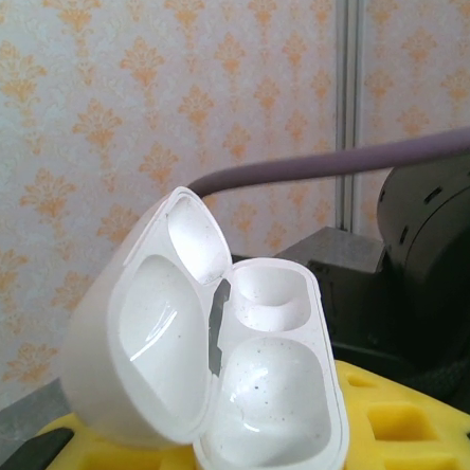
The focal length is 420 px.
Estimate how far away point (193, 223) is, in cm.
8.9
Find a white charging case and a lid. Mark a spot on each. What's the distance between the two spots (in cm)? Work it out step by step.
White charging case: pixel (194, 348), depth ≈ 6.4 cm
Lid: pixel (139, 354), depth ≈ 5.2 cm
Gap across the image ≈ 0.6 cm
Depth gap = 6.4 - 5.2 = 1.2 cm
Straight-line distance = √(gap across the image² + depth gap²) = √(0.6² + 1.2²) = 1.3 cm
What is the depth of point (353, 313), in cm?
13.5
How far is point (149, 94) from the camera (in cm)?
51.0
